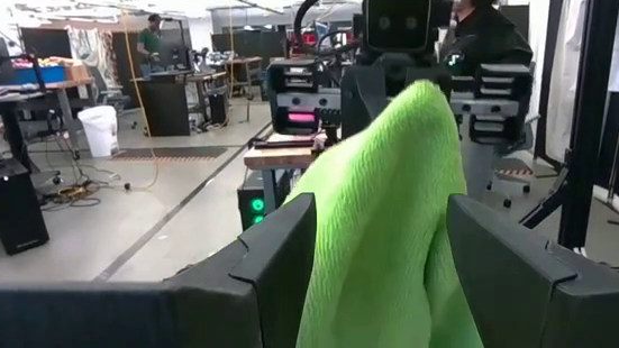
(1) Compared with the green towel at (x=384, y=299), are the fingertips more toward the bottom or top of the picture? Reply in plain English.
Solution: The fingertips are nearer the top of the picture than the green towel at (x=384, y=299).
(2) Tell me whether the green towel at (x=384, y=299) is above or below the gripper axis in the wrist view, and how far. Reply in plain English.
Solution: Moving 4.5 cm down aligns it.
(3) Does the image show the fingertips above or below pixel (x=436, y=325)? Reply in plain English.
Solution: In the image, the fingertips are above pixel (x=436, y=325).
